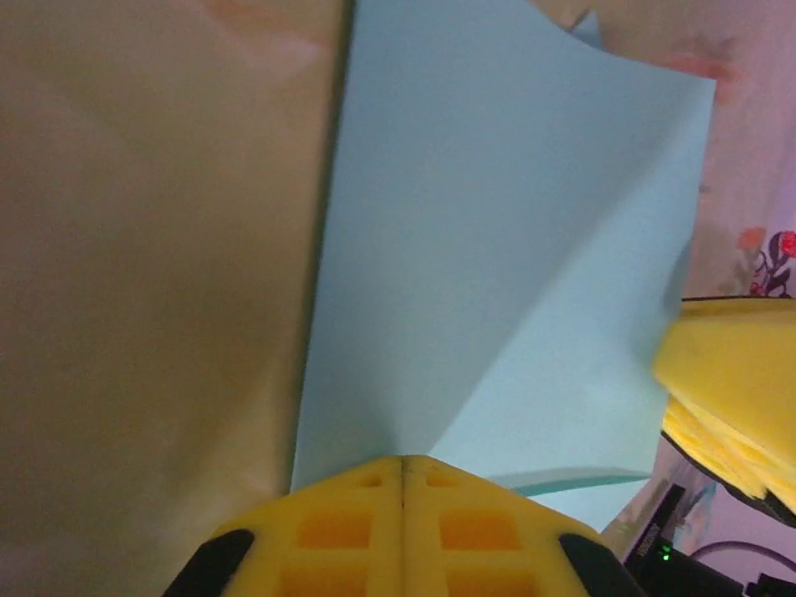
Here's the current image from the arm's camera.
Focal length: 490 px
Find the depth of the paper located at (518, 164).
9.9 centimeters
The paper located at (518, 164), relative to the gripper: left side or right side?
Right
Up or down, and how much, to bring the fingers in line with the paper located at (518, 164) in the wrist camera picture?
Up by 4.8 centimeters
